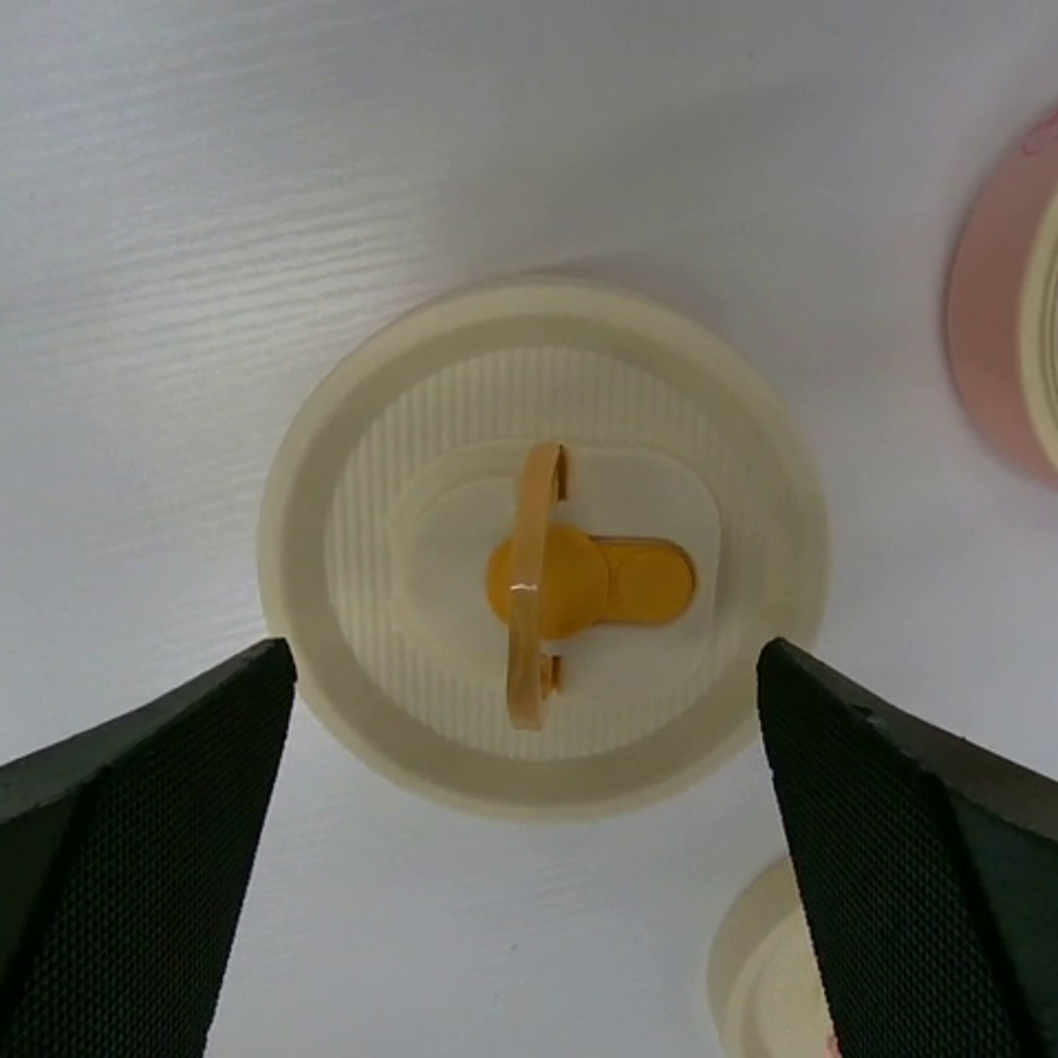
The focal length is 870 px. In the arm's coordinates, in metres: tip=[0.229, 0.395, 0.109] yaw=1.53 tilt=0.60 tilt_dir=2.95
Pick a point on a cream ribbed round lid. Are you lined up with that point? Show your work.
Cream ribbed round lid: at (545, 527)
Where the gripper would land if lowered vertically: (513, 624)
Offset right in the image ≈ 0.007 m
Offset up in the image ≈ 0.016 m
Image right, in the arm's axes = (cos(yaw), sin(yaw)) = (cos(1.53), sin(1.53)) = (0.041, 0.999)
Image up, in the arm's axes = (-sin(yaw), cos(yaw)) = (-0.999, 0.041)
Move = offset right × image right + offset up × image up = 0.007 × (0.041, 0.999) + 0.016 × (-0.999, 0.041) = (-0.016, 0.008) m
Goal = tip + move = (0.229, 0.395) + (-0.016, 0.008) = (0.213, 0.403) m
Distance to move = √((-0.016)² + 0.008²) = 0.018 m
Lined up (within 0.02 m)? 0.018 < 0.02, so yes
